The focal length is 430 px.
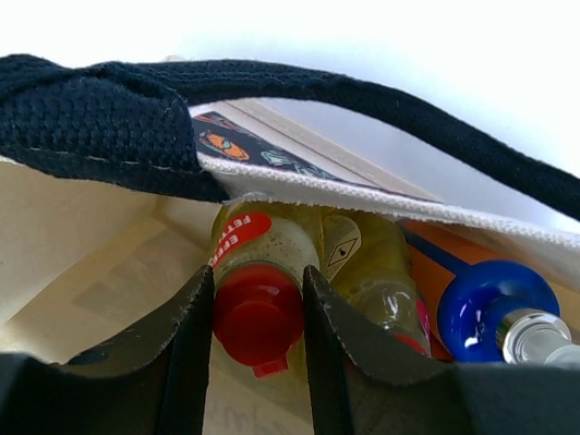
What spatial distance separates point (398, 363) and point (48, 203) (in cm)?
14.0

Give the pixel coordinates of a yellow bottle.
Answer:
[260,233]

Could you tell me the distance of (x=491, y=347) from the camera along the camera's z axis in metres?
0.194

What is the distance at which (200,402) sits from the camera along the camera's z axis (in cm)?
10.7

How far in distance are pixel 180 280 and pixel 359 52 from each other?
0.201m

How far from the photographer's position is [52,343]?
0.165 metres

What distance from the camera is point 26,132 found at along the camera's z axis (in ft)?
0.196

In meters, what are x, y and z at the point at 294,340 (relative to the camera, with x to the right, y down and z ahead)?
(0.001, 0.037, 0.129)

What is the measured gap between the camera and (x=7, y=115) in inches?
2.33

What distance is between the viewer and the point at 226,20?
298 mm

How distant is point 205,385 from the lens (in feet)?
0.396

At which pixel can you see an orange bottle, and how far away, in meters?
[427, 264], 0.235 meters

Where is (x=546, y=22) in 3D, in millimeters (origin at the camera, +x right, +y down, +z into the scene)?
(184, -140, 311)

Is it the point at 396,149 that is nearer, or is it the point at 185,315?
the point at 185,315

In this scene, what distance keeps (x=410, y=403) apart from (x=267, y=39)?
0.296m

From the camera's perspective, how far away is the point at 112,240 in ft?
0.808

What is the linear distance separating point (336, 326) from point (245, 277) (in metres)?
0.044

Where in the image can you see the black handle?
(85,123)

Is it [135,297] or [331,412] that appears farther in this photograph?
[135,297]
